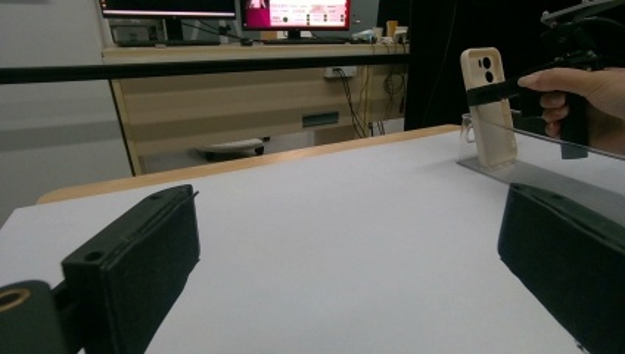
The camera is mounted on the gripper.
Prompt: What's the straight distance from the spot at pixel (454, 86) over to the spot at pixel (28, 108)?
(a) 3477 mm
(b) 751 mm
(c) 1616 mm
(d) 349 mm
Response: (c) 1616 mm

Prompt: Estimate how far from the lens the spot at pixel (193, 283) is.
(a) 118 mm
(b) 251 mm
Response: (b) 251 mm

Prompt: does the spot at pixel (475, 207) sit further than 200 mm away from the lens
(a) Yes
(b) No
Response: (a) Yes

Prompt: Which has the larger distance to the camera, the spot at pixel (454, 86) or the spot at pixel (28, 108)?
(a) the spot at pixel (454, 86)
(b) the spot at pixel (28, 108)
Response: (a) the spot at pixel (454, 86)

Prompt: Say whether the spot at pixel (544, 44) is located less than 200 mm from the camera that shot this.
(a) Yes
(b) No
Response: (b) No

